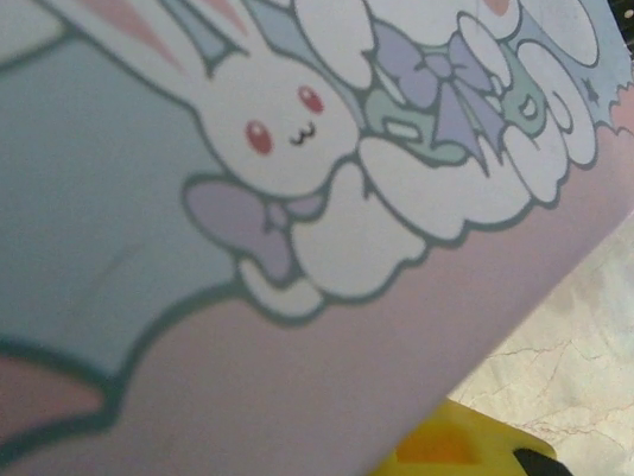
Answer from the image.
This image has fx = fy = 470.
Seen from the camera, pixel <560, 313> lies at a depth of 20.7 centimeters.
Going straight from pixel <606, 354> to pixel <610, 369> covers 0.7 centimeters.
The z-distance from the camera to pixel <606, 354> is 22.5 centimeters.
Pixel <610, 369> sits 22.4 centimeters from the camera.
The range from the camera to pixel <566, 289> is 21.7 centimeters.
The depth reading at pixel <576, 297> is 22.1 centimeters.
